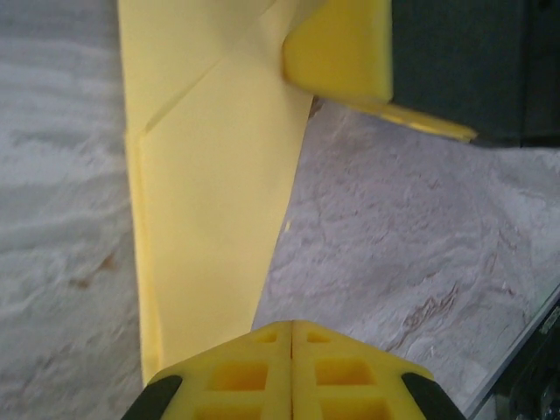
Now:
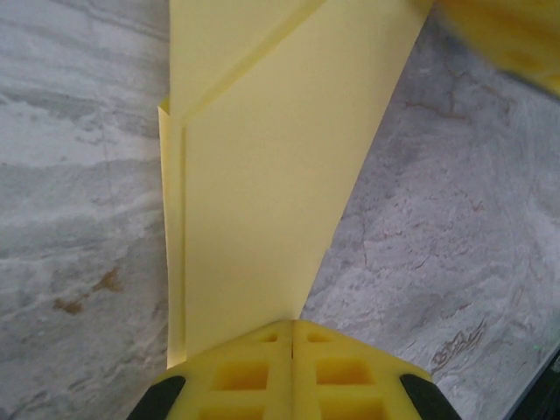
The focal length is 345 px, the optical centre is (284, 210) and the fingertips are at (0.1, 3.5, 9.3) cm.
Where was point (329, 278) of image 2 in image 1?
[291, 254]
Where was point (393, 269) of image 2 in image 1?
[352, 244]
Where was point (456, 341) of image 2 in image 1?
[427, 306]
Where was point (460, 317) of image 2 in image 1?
[429, 284]
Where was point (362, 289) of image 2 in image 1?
[324, 262]
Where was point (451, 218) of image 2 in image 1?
[407, 196]
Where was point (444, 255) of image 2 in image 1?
[404, 230]
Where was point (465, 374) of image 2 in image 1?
[442, 335]
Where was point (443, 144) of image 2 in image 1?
[389, 134]
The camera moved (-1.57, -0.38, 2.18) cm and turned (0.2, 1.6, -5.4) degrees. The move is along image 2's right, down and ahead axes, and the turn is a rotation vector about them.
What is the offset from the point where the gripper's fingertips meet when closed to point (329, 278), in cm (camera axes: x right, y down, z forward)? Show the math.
In image 1: (291, 254)
Lens distortion: small
Without the rotation = (291, 254) rotated by (-0.2, -1.6, 5.4) degrees = (277, 255)
Disparity in x = 277 − 329 = -52 px
Pixels from centre = 277 − 284 = -7 px
Depth = (focal length × move right − pixels from centre × move ahead) / disparity = (345 × (-1.57) − (-7) × 2.18) / (-52) = (-541.65 − (-15.26)) / (-52) = -526.39 / (-52) = 10.1 cm
Right of the camera = (x − centre x) × depth / focal length = (329 − 284) × 10.1 / 345 = 1.3 cm
Down from the camera = (y − centre y) × depth / focal length = (278 − 210) × 10.1 / 345 = 2.0 cm
Offset = (right, down, depth) − fingertips = (1.3, 2.0, 10.1) − (0.1, 3.5, 9.3) = (1.2, -1.5, 0.8) cm
Between the fingers? maybe
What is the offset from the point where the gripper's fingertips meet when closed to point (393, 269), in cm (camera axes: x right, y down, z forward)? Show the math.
In image 1: (352, 244)
Lens distortion: small
Without the rotation = (352, 244) rotated by (-0.2, -1.6, 5.4) degrees = (339, 251)
Disparity in x = 339 − 393 = -54 px
Pixels from centre = 339 − 284 = 55 px
Depth = (focal length × move right − pixels from centre × move ahead) / disparity = (345 × (-1.57) − 55 × 2.18) / (-54) = (-541.65 − 119.9) / (-54) = -661.55 / (-54) = 12.3 cm
Right of the camera = (x − centre x) × depth / focal length = (393 − 284) × 12.3 / 345 = 3.9 cm
Down from the camera = (y − centre y) × depth / focal length = (269 − 210) × 12.3 / 345 = 2.1 cm
Offset = (right, down, depth) − fingertips = (3.9, 2.1, 12.3) − (0.1, 3.5, 9.3) = (3.8, -1.4, 3.0) cm
Between the fingers? no
